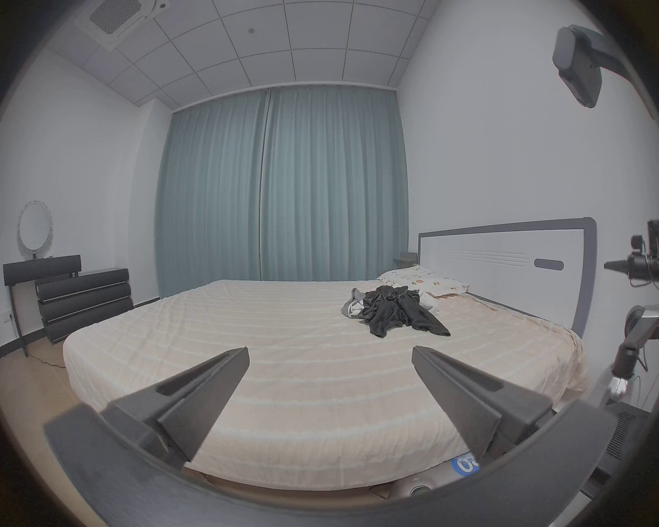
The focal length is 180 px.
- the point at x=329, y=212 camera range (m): 1.93
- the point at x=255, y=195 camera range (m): 1.88
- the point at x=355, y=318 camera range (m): 0.78
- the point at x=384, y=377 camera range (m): 0.39
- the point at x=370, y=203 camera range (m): 1.94
